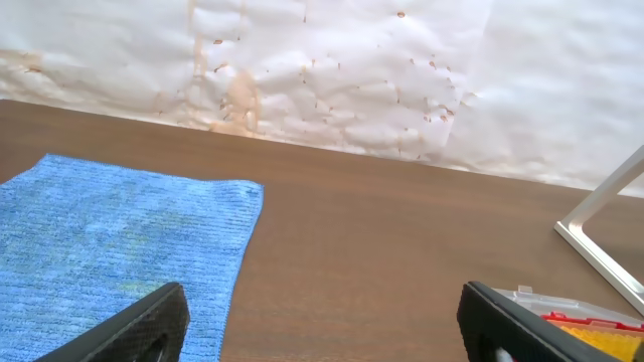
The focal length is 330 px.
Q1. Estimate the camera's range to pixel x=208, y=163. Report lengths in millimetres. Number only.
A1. 502

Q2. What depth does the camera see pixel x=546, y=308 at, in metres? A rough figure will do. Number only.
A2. 0.34

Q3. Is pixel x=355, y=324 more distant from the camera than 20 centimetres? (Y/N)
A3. Y.

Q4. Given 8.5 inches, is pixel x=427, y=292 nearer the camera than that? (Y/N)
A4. N.

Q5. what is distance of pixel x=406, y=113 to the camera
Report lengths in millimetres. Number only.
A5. 598

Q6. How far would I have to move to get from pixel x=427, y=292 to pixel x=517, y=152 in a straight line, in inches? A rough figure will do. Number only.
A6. 17

